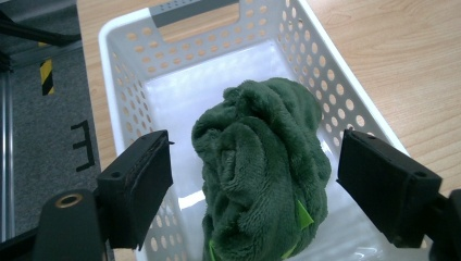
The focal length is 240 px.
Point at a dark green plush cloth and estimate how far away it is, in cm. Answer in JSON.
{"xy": [257, 144], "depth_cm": 13.1}
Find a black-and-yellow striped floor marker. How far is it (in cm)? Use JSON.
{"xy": [47, 64], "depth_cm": 103.3}
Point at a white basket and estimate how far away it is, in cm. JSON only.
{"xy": [166, 78], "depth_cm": 25.9}
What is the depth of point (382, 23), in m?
0.273
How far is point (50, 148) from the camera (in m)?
0.896
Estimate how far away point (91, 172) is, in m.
0.852
